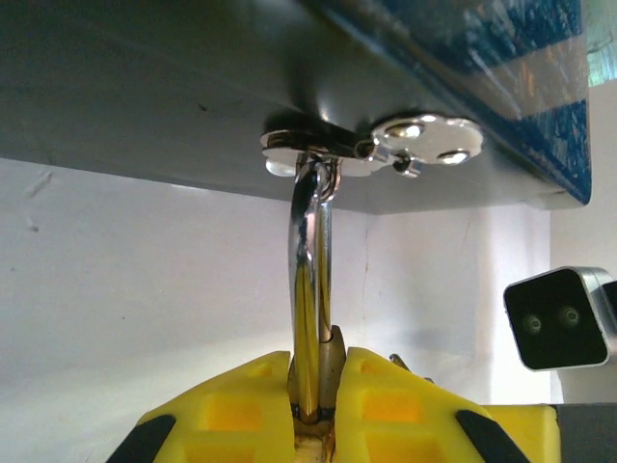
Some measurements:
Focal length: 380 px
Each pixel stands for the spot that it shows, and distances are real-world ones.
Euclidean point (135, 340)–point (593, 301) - 17.3 centimeters
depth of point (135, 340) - 10.0 centimeters
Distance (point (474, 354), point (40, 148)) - 30.1 centimeters
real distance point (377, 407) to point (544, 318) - 14.0 centimeters
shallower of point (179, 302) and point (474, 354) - point (179, 302)
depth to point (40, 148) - 7.3 centimeters
